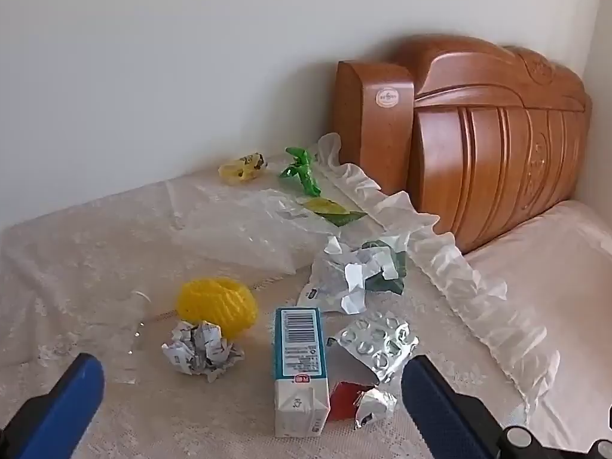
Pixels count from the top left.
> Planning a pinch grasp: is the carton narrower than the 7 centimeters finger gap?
yes
